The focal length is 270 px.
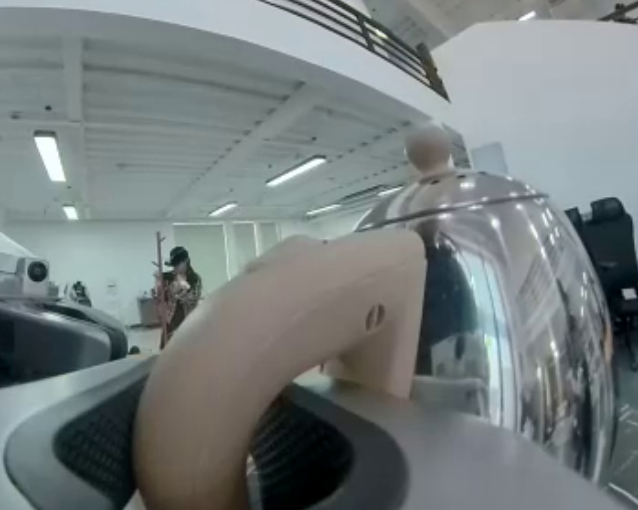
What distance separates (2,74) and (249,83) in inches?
79.69

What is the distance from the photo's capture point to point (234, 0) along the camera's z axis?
1.327 metres

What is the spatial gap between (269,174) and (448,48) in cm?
339.4

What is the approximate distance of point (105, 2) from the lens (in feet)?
2.499

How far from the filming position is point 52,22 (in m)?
0.644

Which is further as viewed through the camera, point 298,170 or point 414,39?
point 414,39

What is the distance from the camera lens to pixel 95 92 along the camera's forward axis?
4.906ft

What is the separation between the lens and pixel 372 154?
14.536 feet

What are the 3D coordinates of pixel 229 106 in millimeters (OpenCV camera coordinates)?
(-788, -1439, 2348)

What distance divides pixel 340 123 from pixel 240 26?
80.40 inches

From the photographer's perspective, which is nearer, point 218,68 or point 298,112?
point 218,68

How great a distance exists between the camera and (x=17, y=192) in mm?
2615

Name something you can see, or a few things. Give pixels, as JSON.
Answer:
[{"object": "handle", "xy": [236, 351]}]

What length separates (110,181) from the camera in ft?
10.792

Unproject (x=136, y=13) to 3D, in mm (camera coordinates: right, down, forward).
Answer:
(-821, -1250, 883)

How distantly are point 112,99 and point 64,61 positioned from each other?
773 millimetres

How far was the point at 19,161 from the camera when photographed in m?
1.897

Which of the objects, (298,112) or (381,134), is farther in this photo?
(381,134)
